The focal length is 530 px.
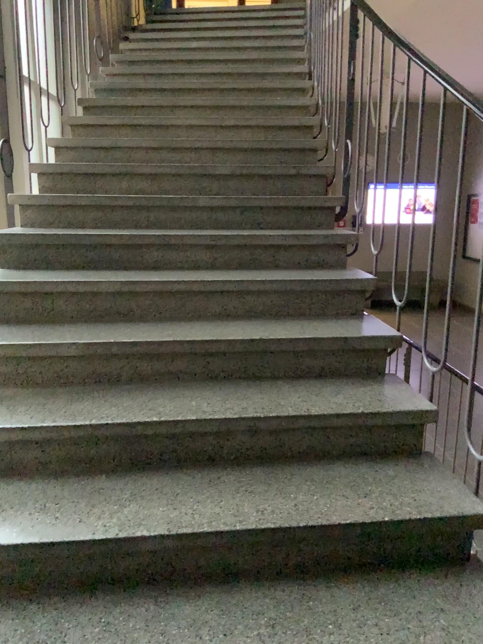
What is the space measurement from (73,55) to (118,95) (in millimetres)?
384

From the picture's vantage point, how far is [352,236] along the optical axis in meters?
2.41

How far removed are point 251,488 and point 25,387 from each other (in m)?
0.84

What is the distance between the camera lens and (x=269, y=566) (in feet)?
4.40

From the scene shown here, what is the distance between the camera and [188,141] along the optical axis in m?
3.19

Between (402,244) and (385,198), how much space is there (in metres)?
0.18

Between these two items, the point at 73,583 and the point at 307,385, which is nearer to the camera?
the point at 73,583

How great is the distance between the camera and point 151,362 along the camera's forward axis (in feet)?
6.07

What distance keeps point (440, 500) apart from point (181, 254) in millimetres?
1479

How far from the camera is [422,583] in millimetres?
1318

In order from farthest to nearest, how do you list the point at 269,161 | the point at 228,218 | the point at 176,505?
1. the point at 269,161
2. the point at 228,218
3. the point at 176,505

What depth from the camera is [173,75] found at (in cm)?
415

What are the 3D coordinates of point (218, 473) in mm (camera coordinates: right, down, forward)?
(-63, 457, 1542)

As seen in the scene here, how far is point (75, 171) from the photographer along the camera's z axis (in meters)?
2.81

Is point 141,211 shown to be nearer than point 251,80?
Yes

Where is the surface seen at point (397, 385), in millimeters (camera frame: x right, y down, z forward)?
(545, 243, 1854)

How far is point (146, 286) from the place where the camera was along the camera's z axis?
211 cm

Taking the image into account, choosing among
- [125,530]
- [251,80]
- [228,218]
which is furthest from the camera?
[251,80]

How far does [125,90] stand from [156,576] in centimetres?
349

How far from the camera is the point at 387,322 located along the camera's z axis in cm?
210

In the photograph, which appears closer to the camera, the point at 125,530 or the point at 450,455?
the point at 125,530

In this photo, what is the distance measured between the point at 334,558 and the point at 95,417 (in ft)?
2.49

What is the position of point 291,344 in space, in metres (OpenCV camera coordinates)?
(0.18, 0.10, 1.86)
